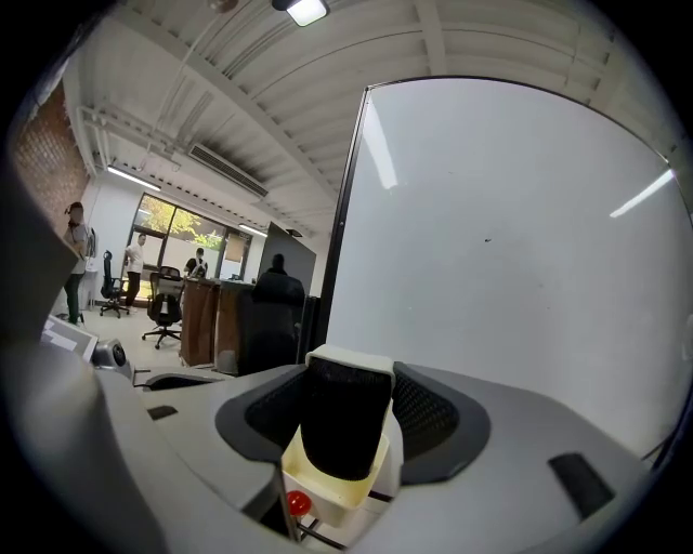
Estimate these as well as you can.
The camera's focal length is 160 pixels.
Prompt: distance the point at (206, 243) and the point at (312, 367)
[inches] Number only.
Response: 206.7

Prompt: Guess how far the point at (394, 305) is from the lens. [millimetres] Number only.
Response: 193

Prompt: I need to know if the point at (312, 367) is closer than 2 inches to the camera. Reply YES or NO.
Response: NO.

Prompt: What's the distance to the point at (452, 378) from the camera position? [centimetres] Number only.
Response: 6.8

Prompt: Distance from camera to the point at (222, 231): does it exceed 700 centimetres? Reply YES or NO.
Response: NO.

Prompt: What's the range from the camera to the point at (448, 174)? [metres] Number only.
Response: 0.190

